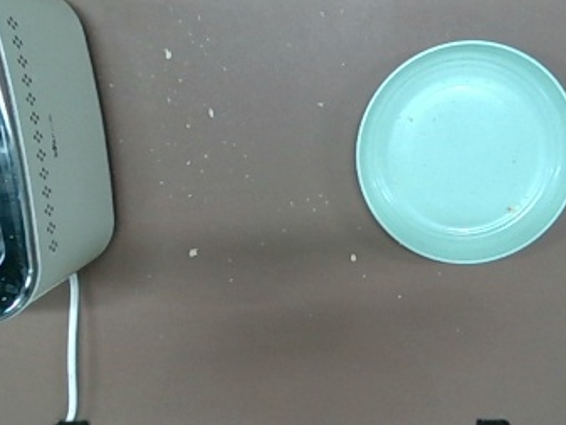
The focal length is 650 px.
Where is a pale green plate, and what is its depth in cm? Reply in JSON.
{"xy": [471, 153], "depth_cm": 59.3}
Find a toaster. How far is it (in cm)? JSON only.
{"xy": [46, 145], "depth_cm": 46.5}
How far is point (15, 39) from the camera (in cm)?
44.5
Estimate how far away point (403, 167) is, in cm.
59.4
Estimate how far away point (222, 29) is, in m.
0.584
